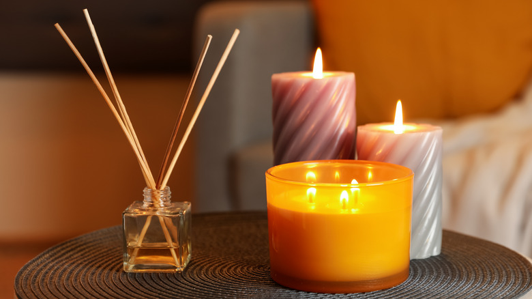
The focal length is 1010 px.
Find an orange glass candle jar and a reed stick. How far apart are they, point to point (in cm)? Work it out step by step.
Orange glass candle jar: at (340, 225), depth ~ 75.1 cm
Reed stick: at (119, 97), depth ~ 80.8 cm
Difference across the image ~ 19.9 cm
Depth difference = 80.8 - 75.1 = 5.7 cm
Distance = sqrt(difference across the image**2 + depth difference**2) = sqrt(19.9**2 + 5.7**2) = 20.7 cm
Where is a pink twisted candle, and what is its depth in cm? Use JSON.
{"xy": [425, 175], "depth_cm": 84.6}
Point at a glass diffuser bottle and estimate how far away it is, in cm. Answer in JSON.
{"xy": [157, 233], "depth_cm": 81.9}
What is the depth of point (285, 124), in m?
0.893
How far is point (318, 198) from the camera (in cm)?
75.6
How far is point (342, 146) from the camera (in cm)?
88.7
